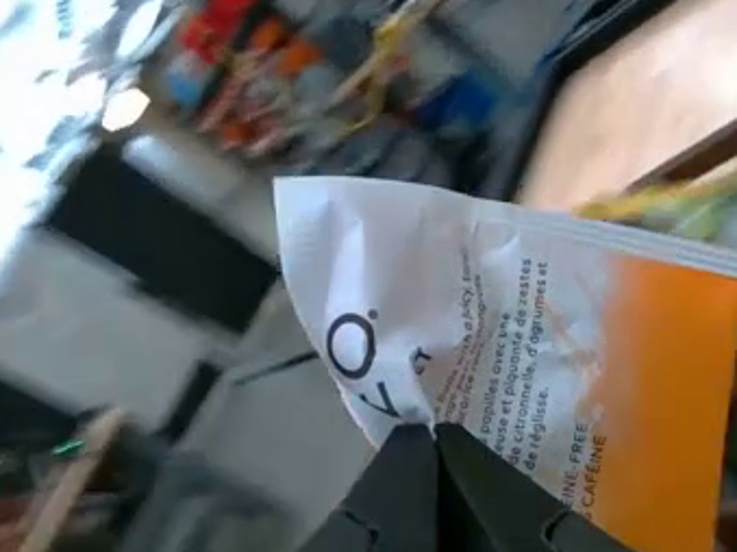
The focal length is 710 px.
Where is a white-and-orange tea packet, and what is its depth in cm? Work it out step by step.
Location: (538, 387)
Endpoints: (307, 334), (725, 419)
Size in the image = sqrt((725 - 307)**2 + (419 - 334)**2) = 427 px
Actual size ~ 6.9 cm
Distance = focal length * actual size / size in the image = 710 * 6.9 / 427 = 11.5 cm
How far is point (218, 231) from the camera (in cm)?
480.7
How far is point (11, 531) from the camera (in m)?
2.626
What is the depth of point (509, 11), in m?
3.777
